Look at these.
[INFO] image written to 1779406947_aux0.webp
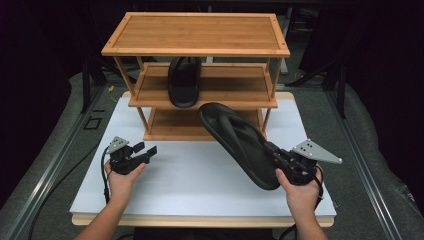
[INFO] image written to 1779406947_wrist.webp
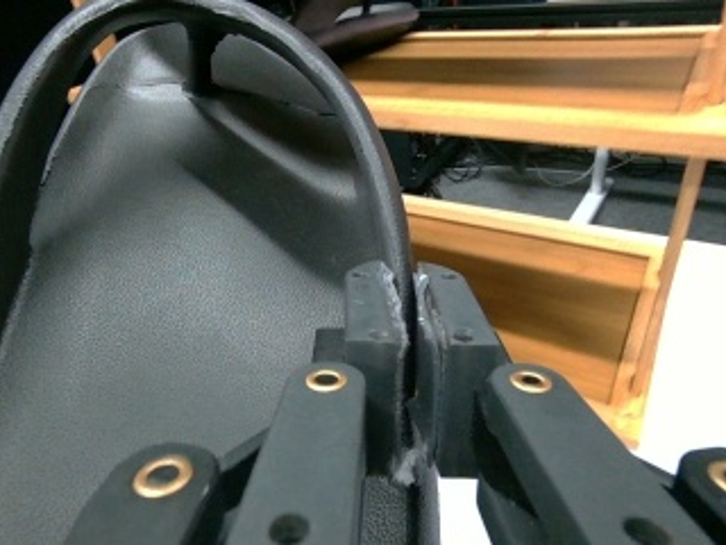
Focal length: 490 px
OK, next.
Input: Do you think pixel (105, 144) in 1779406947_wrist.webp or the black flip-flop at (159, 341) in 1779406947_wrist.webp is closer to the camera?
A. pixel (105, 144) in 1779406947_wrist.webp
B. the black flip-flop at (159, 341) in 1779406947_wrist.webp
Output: B
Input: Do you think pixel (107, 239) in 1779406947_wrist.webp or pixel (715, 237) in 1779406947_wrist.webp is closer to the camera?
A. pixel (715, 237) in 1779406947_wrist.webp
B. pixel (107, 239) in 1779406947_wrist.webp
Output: B
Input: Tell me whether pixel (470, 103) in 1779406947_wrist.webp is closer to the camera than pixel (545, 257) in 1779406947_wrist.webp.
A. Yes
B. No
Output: A
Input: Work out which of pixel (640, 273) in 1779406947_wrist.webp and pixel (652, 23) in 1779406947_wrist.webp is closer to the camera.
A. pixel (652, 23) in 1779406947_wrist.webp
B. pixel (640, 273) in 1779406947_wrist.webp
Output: B
